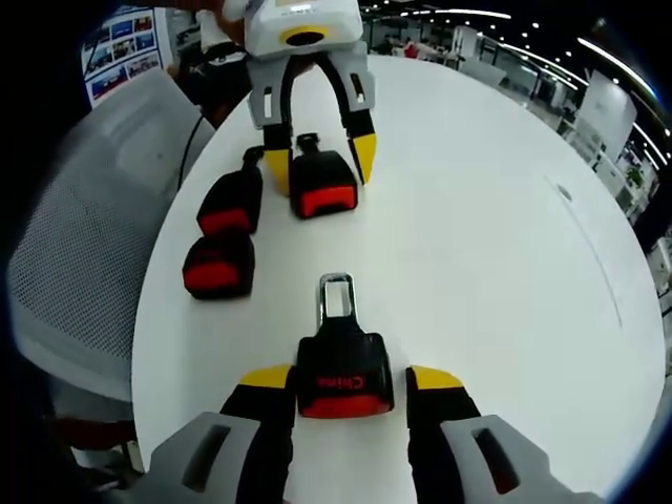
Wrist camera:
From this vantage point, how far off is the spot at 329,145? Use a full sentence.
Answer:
From the viewpoint of this photo, the spot at 329,145 is 262 mm away.
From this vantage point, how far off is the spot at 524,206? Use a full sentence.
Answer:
From the viewpoint of this photo, the spot at 524,206 is 213 mm away.
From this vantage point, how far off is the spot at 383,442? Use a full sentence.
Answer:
From the viewpoint of this photo, the spot at 383,442 is 104 mm away.
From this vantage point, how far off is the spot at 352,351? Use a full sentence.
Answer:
From the viewpoint of this photo, the spot at 352,351 is 111 mm away.
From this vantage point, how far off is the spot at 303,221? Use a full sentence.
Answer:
From the viewpoint of this photo, the spot at 303,221 is 193 mm away.
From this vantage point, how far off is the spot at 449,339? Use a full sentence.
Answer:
From the viewpoint of this photo, the spot at 449,339 is 138 mm away.
